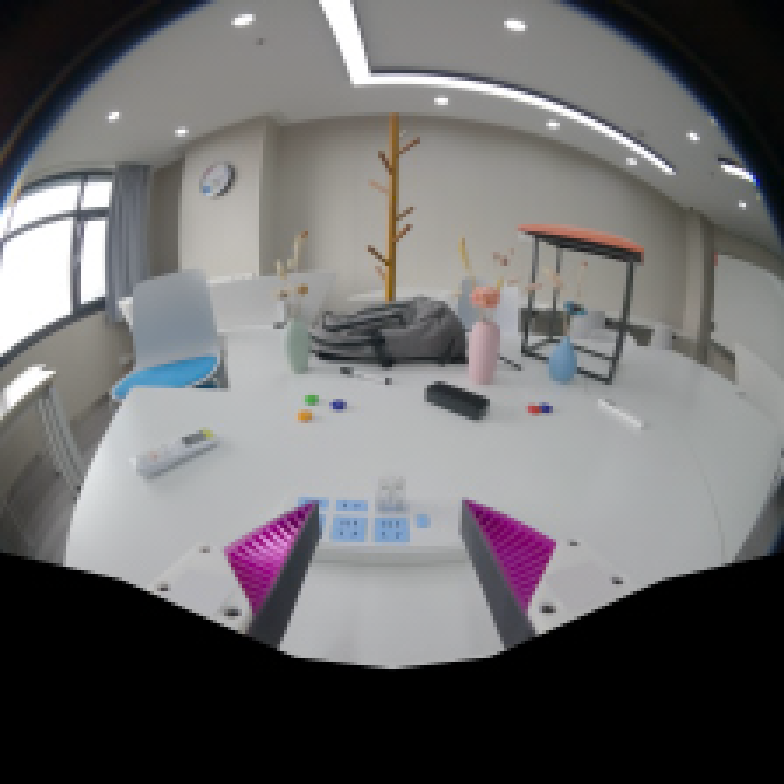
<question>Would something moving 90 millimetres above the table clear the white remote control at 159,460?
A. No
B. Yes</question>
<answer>B</answer>
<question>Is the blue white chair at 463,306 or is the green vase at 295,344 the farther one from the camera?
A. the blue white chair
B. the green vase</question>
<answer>A</answer>
